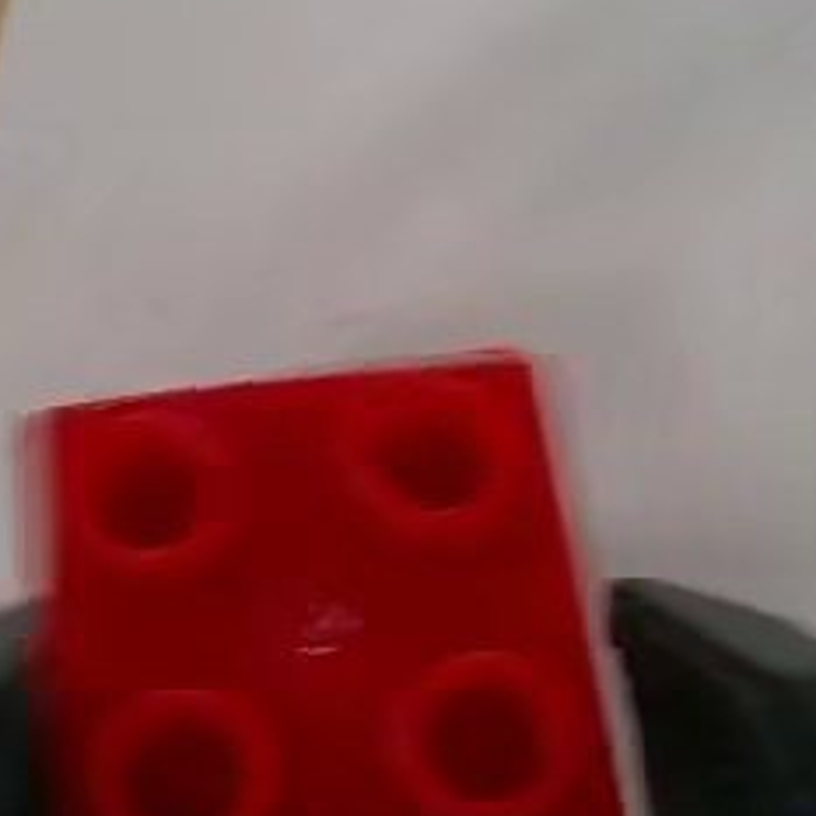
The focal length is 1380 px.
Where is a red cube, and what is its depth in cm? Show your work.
Location: (330, 642)
Edge pixels: (37, 680), (587, 613)
Apparent size = sqrt((587 - 37)^2 + (680 - 613)^2) = 554 px
Real size ≈ 3.6 cm
Depth = focal length * real size / apparent size = 1380 * 3.6 / 554 = 9.0 cm
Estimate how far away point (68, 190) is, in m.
0.141
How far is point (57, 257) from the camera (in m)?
0.139
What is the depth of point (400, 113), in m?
0.140
